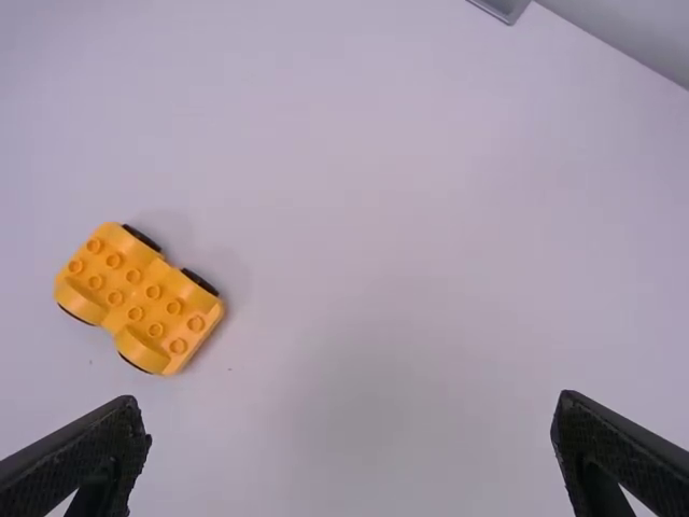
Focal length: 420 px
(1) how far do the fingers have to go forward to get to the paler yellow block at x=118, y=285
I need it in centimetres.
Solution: Approximately 14.9 centimetres.
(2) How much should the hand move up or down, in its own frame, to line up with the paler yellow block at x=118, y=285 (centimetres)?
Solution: Go 4.9 centimetres down.
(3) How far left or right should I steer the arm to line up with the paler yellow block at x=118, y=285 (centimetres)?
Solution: My estimate is 13.7 centimetres left.
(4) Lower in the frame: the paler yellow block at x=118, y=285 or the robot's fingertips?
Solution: In the frame, the robot's fingertips appear lower than the paler yellow block at x=118, y=285.
